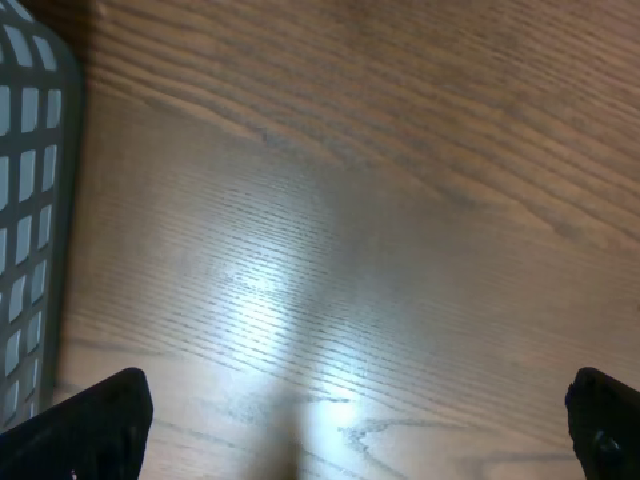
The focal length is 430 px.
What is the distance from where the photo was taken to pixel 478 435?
0.36 meters

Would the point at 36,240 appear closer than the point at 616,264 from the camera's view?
Yes

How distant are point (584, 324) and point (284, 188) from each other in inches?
10.24

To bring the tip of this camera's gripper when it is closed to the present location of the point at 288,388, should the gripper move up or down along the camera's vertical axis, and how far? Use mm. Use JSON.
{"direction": "down", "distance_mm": 86}

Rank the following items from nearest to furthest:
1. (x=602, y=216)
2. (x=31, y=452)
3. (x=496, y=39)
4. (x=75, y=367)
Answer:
(x=31, y=452), (x=496, y=39), (x=602, y=216), (x=75, y=367)

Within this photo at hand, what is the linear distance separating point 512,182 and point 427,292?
0.335ft

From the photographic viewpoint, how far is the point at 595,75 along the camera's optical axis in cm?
27.5

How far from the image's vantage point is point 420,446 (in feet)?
1.21

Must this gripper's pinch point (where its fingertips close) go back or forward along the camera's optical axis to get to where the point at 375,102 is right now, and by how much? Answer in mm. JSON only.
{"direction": "forward", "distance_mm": 189}

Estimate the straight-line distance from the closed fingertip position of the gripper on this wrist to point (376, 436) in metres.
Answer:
0.30

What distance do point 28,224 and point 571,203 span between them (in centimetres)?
35.1

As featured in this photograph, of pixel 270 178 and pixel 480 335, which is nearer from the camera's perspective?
pixel 270 178

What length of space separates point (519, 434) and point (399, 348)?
14.1 centimetres

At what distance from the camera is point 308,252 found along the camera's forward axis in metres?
0.32

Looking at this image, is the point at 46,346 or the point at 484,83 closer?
the point at 484,83

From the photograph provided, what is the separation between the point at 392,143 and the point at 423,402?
214 mm

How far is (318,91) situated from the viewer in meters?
0.28

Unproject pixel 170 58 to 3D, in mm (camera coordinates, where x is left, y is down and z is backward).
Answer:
(94, -115, -280)

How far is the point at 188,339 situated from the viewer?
1.115 ft

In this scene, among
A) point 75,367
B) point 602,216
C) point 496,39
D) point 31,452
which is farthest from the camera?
point 75,367

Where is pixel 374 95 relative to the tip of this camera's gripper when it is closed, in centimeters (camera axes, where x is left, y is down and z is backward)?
(-2.9, -12.9, -18.8)

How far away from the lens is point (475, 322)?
13.05 inches

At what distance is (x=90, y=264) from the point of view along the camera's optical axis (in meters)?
0.32

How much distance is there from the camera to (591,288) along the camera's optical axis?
0.32 meters

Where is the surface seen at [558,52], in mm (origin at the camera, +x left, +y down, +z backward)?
(-157, -123, -271)

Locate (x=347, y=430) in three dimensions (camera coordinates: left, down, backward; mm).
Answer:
(-24, 161, -364)

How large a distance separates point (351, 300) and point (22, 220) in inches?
8.27
